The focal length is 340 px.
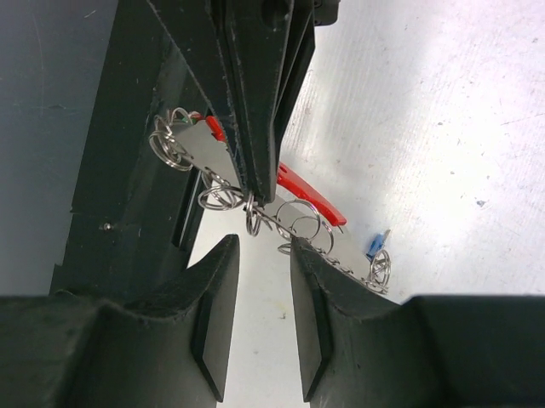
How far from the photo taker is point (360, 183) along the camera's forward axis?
0.282 metres

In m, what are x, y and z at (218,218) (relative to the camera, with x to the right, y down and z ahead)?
(-0.050, 0.015, 0.323)

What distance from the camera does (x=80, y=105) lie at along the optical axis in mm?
363

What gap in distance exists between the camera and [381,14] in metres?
0.271

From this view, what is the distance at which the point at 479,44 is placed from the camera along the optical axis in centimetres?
25.2

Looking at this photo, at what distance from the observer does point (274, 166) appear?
0.139 meters

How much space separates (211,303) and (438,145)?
24.5 cm

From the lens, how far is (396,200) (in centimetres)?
27.5

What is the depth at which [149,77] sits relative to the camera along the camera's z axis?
1.101ft

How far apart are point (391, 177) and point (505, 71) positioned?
0.112m

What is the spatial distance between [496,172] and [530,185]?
0.024 meters

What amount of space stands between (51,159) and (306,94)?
0.979 feet

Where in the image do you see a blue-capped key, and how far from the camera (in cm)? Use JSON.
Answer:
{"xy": [375, 245], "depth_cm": 28.0}

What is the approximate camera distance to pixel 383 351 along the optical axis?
0.138ft

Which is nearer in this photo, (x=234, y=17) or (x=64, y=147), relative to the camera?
(x=234, y=17)

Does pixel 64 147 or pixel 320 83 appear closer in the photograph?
pixel 320 83

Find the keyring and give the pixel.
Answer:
(253, 219)

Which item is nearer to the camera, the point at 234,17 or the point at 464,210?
the point at 234,17

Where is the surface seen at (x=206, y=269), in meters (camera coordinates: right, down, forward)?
(-0.020, 0.020, 0.102)
